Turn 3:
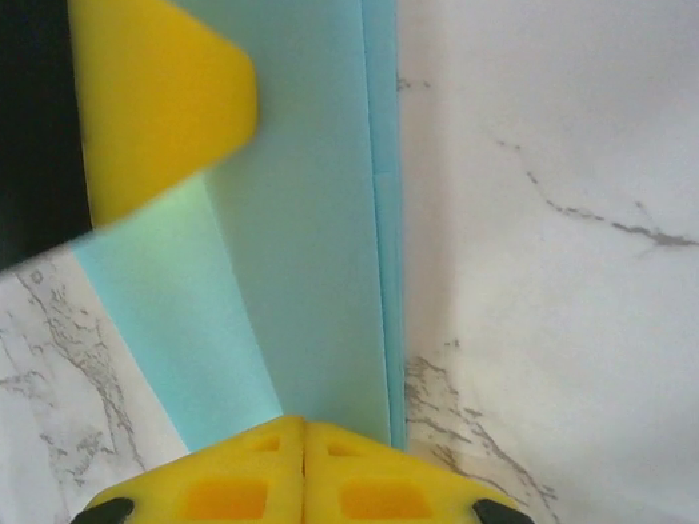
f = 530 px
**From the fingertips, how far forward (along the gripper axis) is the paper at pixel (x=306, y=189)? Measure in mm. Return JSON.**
{"result_mm": 20}

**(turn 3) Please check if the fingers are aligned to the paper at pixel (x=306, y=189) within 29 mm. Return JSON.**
{"result": false}

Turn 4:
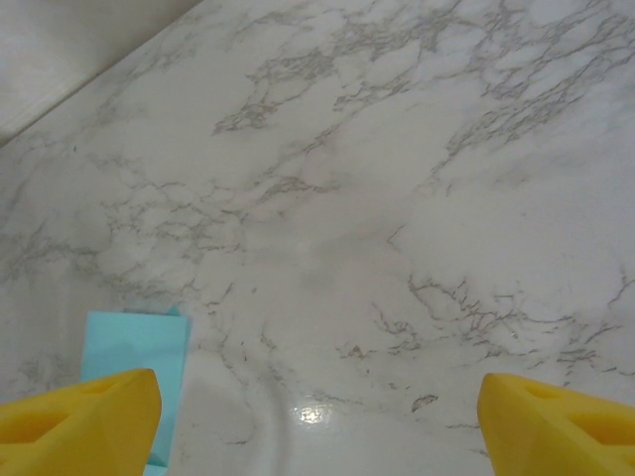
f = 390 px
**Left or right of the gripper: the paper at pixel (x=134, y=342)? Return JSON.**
{"result": "left"}

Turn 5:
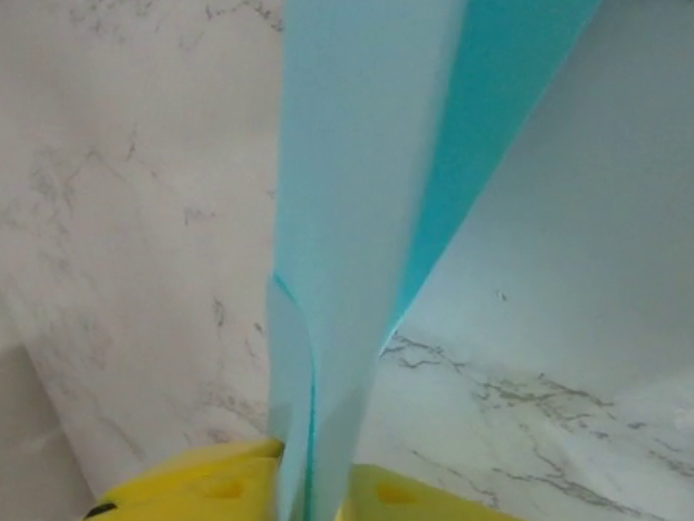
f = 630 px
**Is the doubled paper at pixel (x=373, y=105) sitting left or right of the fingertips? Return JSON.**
{"result": "right"}

